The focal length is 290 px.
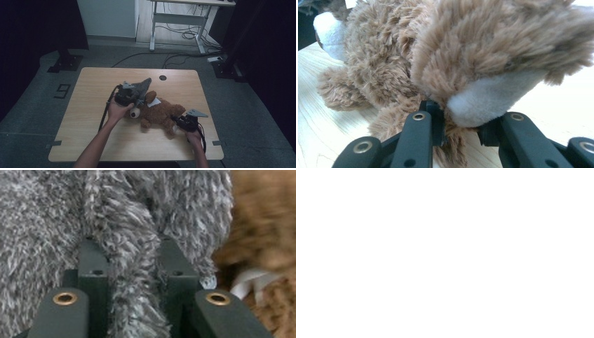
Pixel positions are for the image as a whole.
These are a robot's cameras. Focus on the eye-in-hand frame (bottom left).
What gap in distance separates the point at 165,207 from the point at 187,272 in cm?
3.0

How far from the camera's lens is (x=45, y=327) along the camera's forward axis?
0.207 feet

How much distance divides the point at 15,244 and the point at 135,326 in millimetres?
68

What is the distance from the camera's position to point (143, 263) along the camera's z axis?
94 millimetres

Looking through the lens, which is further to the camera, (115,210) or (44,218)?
(44,218)

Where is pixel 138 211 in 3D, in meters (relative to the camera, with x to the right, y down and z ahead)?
(-0.004, -0.014, 0.099)

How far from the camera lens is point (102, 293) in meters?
0.083

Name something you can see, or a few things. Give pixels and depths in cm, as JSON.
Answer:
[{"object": "grey fuzzy sock", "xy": [92, 201], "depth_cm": 9.8}]

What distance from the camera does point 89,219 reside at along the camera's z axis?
0.323ft

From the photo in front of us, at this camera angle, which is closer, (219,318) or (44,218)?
(219,318)

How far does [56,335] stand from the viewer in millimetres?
61

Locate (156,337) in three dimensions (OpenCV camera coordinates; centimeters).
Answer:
(0.2, 2.5, 8.6)

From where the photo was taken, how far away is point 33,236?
121mm

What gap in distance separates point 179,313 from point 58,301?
0.121 ft

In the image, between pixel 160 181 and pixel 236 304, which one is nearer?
pixel 236 304

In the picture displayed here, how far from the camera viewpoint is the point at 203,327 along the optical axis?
0.073 metres

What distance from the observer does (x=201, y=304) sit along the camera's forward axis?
78 millimetres
